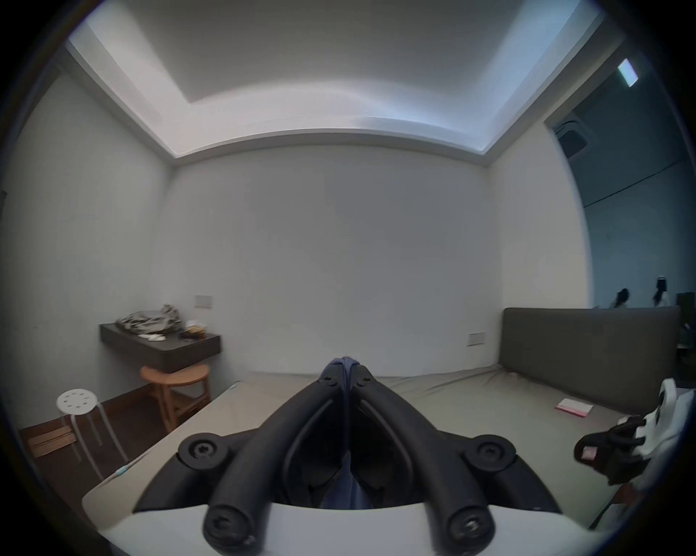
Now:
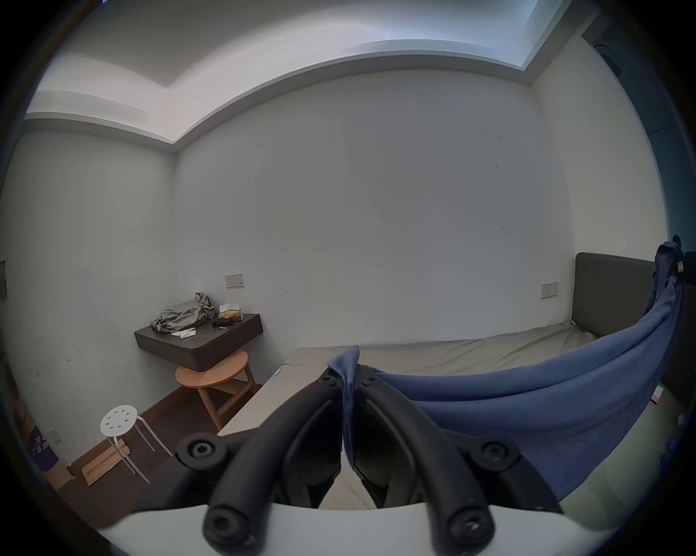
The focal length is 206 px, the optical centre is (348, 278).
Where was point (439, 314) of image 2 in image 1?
[376, 353]
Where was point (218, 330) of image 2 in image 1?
[183, 341]
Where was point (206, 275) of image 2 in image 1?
[177, 290]
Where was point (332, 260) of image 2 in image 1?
[292, 298]
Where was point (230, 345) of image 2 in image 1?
[193, 356]
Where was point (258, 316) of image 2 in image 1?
[219, 337]
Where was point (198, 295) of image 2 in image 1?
[166, 307]
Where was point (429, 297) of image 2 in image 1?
[368, 338]
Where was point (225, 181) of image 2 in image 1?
[213, 211]
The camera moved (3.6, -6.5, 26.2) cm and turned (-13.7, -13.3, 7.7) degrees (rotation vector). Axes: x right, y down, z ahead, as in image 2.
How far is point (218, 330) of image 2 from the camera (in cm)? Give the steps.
Same point in image 1: (183, 341)
Lens distortion: too large to triangulate
Estimated depth ≈ 105.6 cm
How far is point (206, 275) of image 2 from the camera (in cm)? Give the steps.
Same point in image 1: (177, 290)
Lens distortion: too large to triangulate
Estimated depth ≈ 141.6 cm
